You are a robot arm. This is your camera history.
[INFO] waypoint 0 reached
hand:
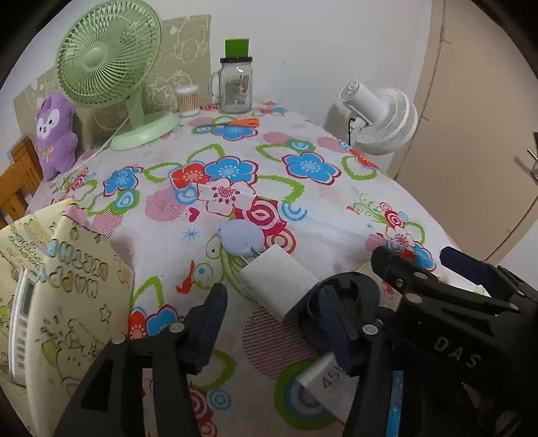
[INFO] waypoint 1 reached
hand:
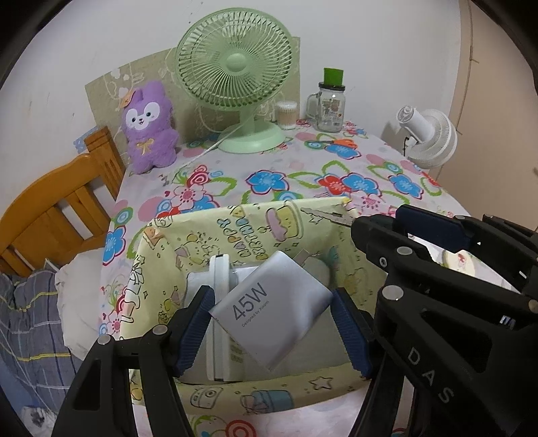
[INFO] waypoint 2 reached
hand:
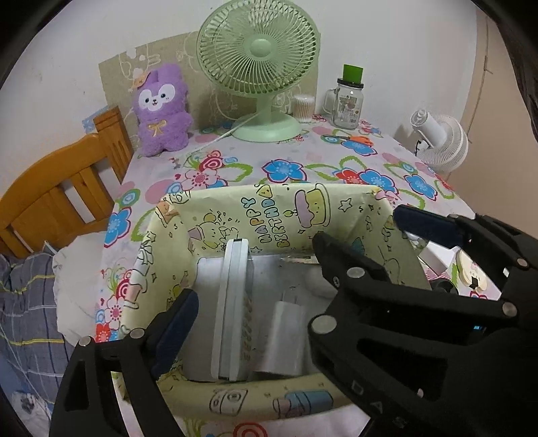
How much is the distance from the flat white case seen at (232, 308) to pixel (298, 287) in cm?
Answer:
About 8.0 cm
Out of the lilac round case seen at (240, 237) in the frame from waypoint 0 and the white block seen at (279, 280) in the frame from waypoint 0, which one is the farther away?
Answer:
The lilac round case
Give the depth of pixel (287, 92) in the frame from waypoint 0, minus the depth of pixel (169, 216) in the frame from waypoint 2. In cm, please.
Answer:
39.7 cm
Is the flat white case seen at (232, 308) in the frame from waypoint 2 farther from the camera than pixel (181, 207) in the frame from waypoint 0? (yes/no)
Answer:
No
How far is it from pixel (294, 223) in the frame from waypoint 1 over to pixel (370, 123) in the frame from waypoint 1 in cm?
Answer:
About 78.1 cm
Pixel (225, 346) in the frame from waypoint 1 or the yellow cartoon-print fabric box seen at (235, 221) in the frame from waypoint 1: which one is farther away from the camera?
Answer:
The yellow cartoon-print fabric box seen at (235, 221) in the frame from waypoint 1
